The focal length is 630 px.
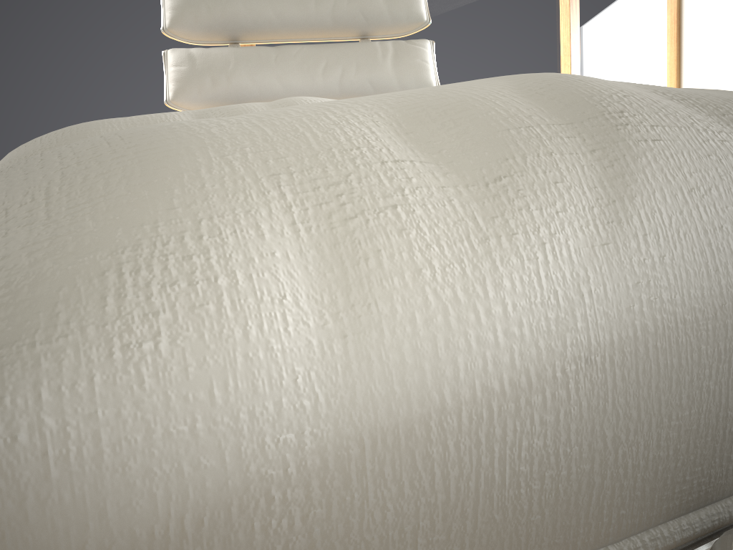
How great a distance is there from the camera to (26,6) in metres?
2.01

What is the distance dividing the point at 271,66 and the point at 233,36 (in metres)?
0.14

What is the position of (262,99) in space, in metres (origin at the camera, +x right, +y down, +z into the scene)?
(-0.21, -0.32, 1.29)

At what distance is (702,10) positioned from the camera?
3770 mm

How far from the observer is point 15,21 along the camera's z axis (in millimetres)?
1995

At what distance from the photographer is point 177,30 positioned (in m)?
1.30

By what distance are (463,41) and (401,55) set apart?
5.99ft

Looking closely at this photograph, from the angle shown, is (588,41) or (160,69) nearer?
(160,69)

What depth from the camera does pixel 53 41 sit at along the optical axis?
206cm

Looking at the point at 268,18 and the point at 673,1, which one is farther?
the point at 673,1

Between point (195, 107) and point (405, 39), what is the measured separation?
1736mm

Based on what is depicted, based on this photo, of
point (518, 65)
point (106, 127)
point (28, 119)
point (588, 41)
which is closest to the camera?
point (106, 127)

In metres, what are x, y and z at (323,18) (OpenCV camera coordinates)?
(-0.09, -0.50, 1.33)

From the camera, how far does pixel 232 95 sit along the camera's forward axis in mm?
1273

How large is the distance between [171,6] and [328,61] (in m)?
0.34

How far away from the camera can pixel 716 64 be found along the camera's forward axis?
3894mm

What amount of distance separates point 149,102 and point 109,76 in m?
0.15

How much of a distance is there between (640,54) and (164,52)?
10.7 ft

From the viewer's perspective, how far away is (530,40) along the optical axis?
322 cm

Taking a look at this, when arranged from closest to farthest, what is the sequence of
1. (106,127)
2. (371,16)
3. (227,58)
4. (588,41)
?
1. (106,127)
2. (227,58)
3. (371,16)
4. (588,41)

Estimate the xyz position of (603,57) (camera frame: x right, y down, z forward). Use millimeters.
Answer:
(1321, -1107, 3542)

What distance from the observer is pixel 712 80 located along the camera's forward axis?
389 centimetres

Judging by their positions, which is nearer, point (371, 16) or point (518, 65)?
point (371, 16)
